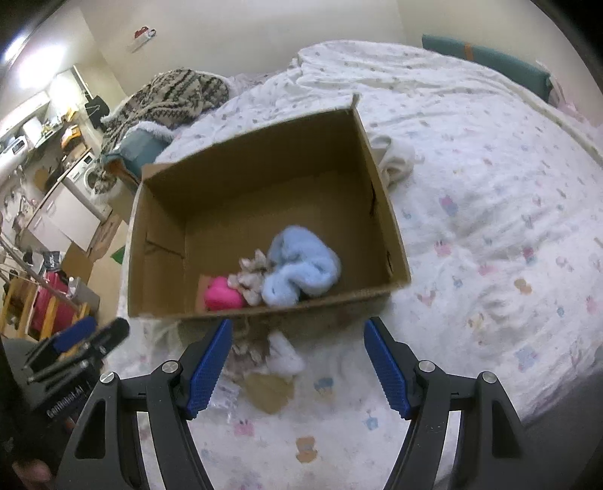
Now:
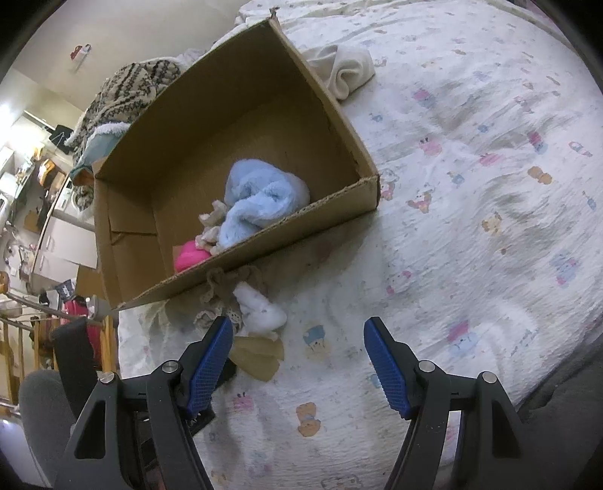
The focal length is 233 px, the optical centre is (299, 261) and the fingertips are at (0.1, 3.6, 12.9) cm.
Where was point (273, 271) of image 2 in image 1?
[298, 325]
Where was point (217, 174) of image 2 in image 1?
[260, 223]
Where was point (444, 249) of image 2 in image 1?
[437, 337]
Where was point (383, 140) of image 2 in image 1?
[408, 237]
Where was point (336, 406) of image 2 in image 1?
[333, 441]
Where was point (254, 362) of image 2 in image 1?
[264, 395]
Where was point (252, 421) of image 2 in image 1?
[251, 446]
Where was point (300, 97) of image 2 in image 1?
[351, 180]
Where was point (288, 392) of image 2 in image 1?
[291, 425]
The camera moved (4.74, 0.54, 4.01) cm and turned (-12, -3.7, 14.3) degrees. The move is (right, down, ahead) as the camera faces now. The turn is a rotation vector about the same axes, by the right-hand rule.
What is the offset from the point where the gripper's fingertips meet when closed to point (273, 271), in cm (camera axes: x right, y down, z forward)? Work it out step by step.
Match in image 1: (298, 325)
Lens distortion: small
Without the rotation = (298, 325) rotated by (12, 3.7, -14.3) degrees = (322, 272)
Disparity in x = 322 - 273 = 49 px
Pixels from centre = 322 - 299 = 23 px
Depth = (focal length * move right - pixels from centre * move ahead) / disparity = (233 * 4.74 - 23 * 4.01) / 49 = (1104.42 - 92.23) / 49 = 1012.19 / 49 = 20.7 cm
Right of the camera = (x - centre x) * depth / focal length = (273 - 299) * 20.7 / 233 = -2.3 cm
Down from the camera = (y - centre y) * depth / focal length = (271 - 261) * 20.7 / 233 = 0.9 cm
From the fingertips = (right, down, depth) - fingertips = (-2.3, 0.9, 20.7) - (0.1, 3.6, 12.9) = (-2.4, -2.7, 7.8) cm
Between the fingers? no
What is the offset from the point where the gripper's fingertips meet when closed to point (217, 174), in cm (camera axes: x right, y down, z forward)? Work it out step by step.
Match in image 1: (260, 223)
Lens distortion: too large to triangulate
Depth by eye: about 24.9 cm
Right of the camera: about -9.7 cm
Down from the camera: about -10.3 cm
From the fingertips = (right, down, depth) - fingertips = (-9.7, -10.3, 24.9) - (0.1, 3.6, 12.9) = (-9.8, -13.9, 12.0) cm
Between the fingers? no
